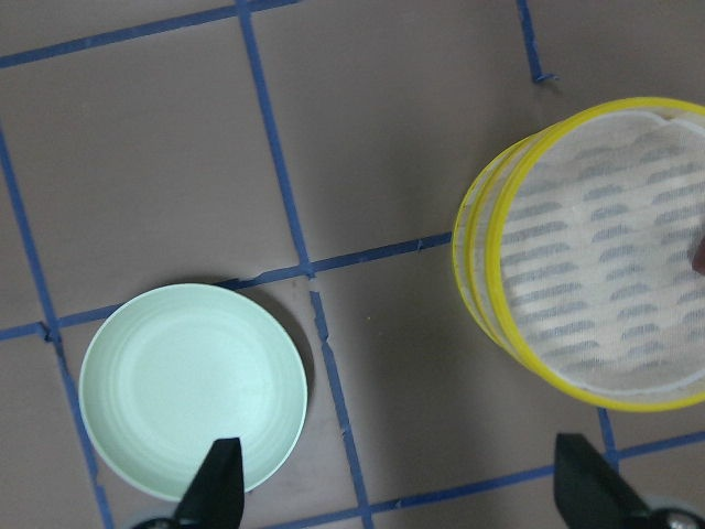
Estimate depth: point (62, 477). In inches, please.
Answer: 19.2
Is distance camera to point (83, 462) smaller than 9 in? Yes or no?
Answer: no
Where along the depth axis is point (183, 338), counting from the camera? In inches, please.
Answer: 18.7
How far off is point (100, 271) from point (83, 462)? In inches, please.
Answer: 7.3
